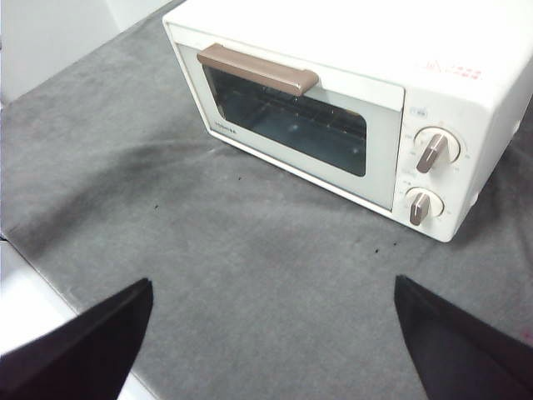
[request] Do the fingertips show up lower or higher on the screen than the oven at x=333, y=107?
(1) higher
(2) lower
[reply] 2
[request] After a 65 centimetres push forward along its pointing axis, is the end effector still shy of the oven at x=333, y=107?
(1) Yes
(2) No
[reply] 2
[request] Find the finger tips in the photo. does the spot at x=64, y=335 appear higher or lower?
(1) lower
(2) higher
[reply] 1
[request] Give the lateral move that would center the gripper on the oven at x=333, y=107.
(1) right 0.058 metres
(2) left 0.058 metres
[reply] 1
